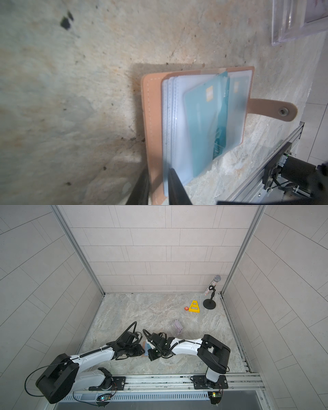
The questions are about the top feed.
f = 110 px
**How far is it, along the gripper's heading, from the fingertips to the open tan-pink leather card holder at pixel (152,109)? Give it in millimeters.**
About 10 millimeters

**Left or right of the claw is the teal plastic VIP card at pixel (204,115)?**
Right

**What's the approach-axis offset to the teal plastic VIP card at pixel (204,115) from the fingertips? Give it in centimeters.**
About 3.5 centimeters

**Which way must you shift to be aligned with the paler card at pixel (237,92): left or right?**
Right

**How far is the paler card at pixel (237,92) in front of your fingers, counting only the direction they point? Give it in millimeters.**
About 71 millimeters

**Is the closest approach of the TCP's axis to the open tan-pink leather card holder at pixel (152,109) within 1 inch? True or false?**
False

